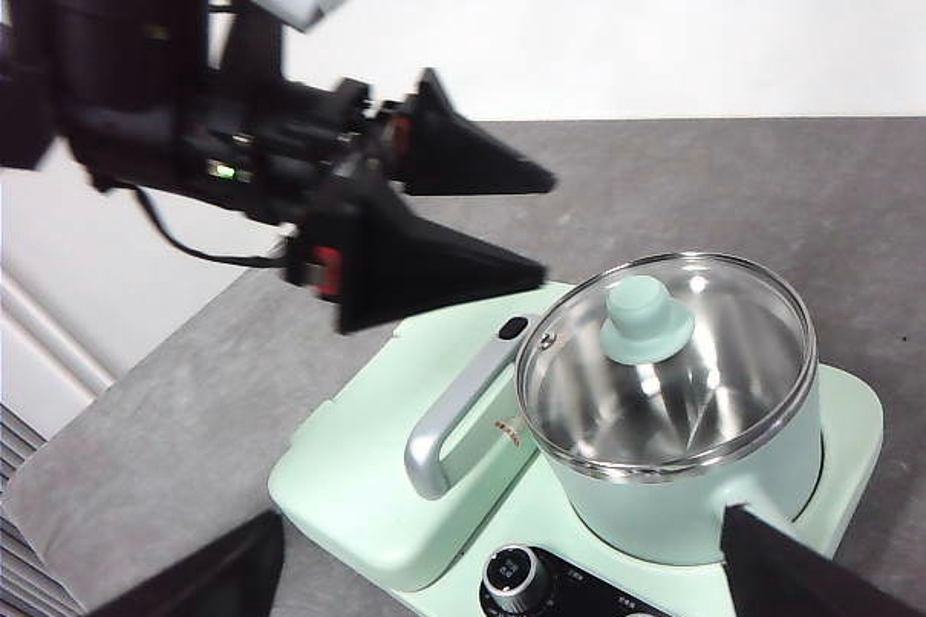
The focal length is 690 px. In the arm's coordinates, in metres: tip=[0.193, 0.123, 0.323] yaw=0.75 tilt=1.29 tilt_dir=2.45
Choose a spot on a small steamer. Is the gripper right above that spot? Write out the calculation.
Small steamer: at (689, 490)
Where the gripper would land: below the image
Offset right in the image: about 0.026 m
Offset up in the image: about 0.139 m
Image right, in the arm's axes = (cos(yaw), sin(yaw)) = (cos(0.75), sin(0.75)) = (0.732, 0.682)
Image up, in the arm's axes = (-sin(yaw), cos(yaw)) = (-0.682, 0.732)
Move = offset right * image right + offset up * image up = 0.026 * (0.732, 0.682) + 0.139 * (-0.682, 0.732) = (-0.076, 0.119) m
New position = tip + move = (0.193, 0.123) + (-0.076, 0.119) = (0.117, 0.242) m
Distance to move = sqrt((-0.076)^2 + 0.119^2) = 0.141 m
Lined up (within 0.02 m)? 0.141 >= 0.02, so no
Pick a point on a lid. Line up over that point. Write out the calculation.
Lid: at (666, 369)
Where the gripper would land: below the image
Offset right in the image: about 0.031 m
Offset up in the image: about 0.193 m
Image right, in the arm's axes = (cos(yaw), sin(yaw)) = (cos(0.75), sin(0.75)) = (0.732, 0.682)
Image up, in the arm's axes = (-sin(yaw), cos(yaw)) = (-0.682, 0.732)
Move = offset right * image right + offset up * image up = 0.031 * (0.732, 0.682) + 0.193 * (-0.682, 0.732) = (-0.109, 0.162) m
New position = tip + move = (0.193, 0.123) + (-0.109, 0.162) = (0.084, 0.285) m
Distance to move = sqrt((-0.109)^2 + 0.162^2) = 0.195 m
Lined up before the move (within 0.02 m)? 0.195 >= 0.02, so no
